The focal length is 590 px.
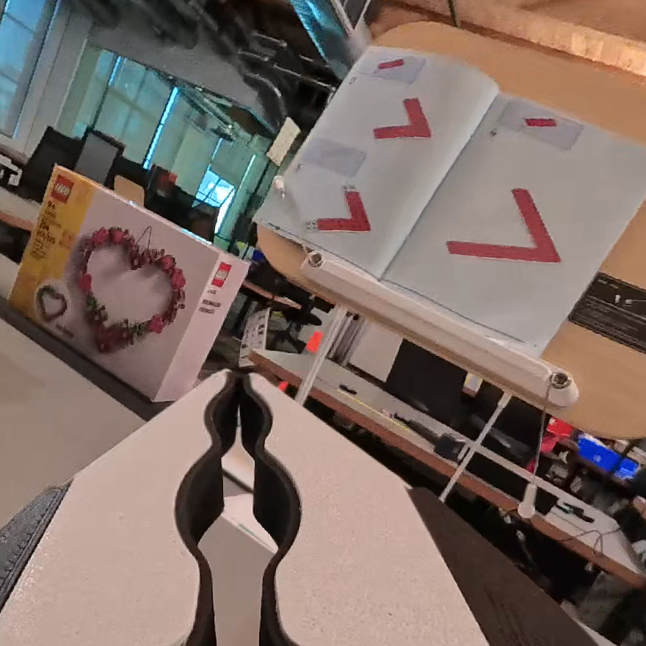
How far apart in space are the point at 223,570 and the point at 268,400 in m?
0.212

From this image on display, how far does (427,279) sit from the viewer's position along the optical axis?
45.7cm

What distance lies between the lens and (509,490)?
1.596 metres

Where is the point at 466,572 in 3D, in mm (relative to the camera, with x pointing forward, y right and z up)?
(79, 19, -34)

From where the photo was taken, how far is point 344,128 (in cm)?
51.4

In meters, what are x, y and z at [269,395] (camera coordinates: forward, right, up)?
(0.121, -0.012, -0.016)

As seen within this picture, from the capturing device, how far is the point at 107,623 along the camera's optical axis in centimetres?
6.5

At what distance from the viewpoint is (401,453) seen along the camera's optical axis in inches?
70.39

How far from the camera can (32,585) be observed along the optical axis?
69 millimetres

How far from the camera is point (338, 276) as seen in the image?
0.456 m

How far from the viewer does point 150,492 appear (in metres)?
0.089

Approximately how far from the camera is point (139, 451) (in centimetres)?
9.9

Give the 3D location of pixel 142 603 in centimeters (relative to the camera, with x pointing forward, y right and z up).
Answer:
(6.8, -2.3, -3.6)
